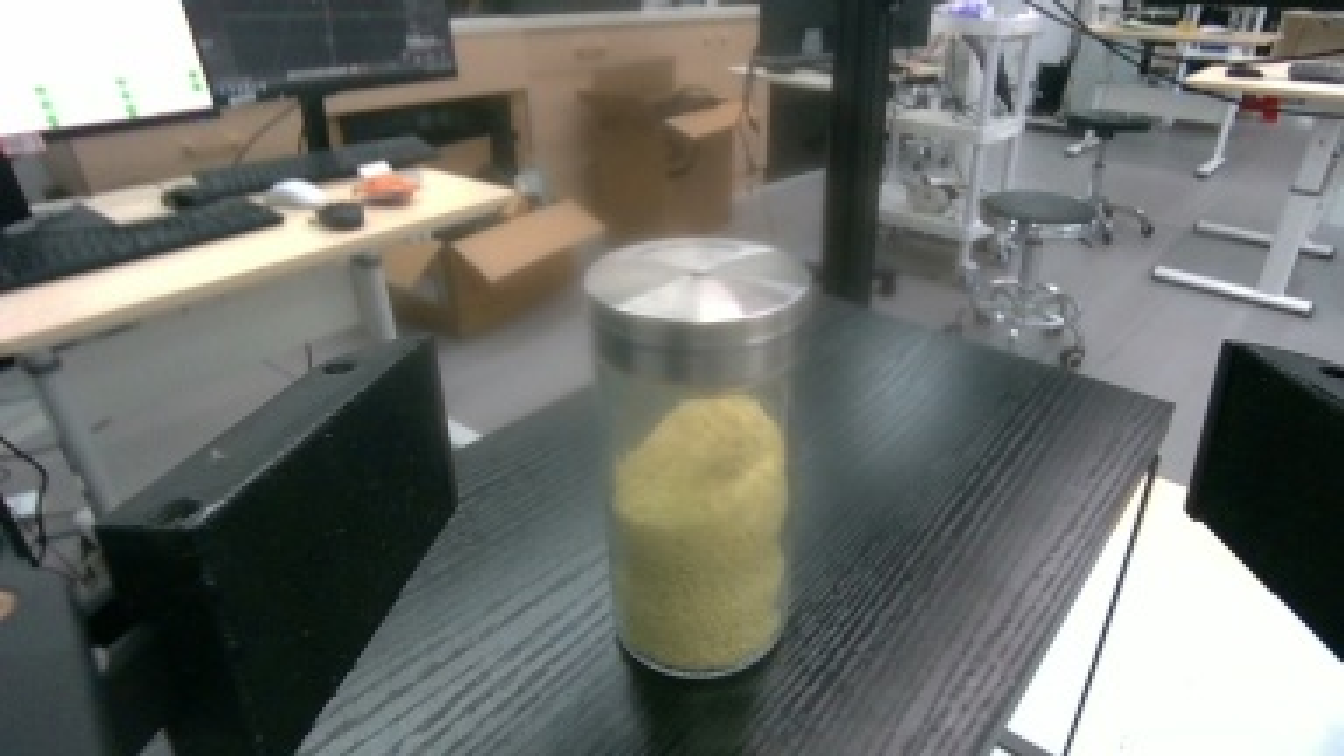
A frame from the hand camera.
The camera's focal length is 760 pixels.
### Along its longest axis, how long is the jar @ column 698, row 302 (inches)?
About 4.2 in

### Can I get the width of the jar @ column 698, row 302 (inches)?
About 1.6 in

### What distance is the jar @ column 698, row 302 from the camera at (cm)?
About 15.2 cm

